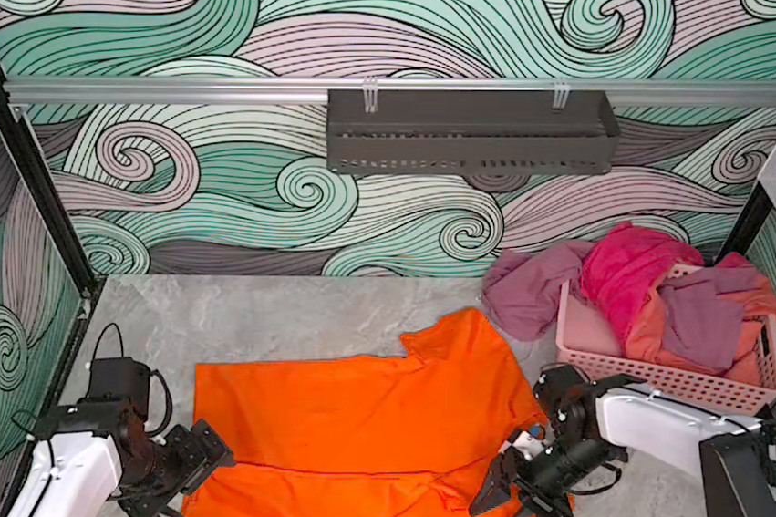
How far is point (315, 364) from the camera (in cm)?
112.8
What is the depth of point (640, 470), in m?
0.759
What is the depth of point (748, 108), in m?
1.011
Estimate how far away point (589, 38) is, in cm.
92.5
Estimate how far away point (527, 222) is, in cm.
119.0
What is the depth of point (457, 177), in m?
1.127
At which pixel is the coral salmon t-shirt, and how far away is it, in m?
(760, 307), 1.086 m
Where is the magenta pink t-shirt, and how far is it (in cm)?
(625, 267), 108.9 cm
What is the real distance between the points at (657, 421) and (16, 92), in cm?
96.1
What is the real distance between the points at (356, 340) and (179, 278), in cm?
37.4
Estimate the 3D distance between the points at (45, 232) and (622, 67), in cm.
96.5
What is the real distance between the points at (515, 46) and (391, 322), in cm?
48.5
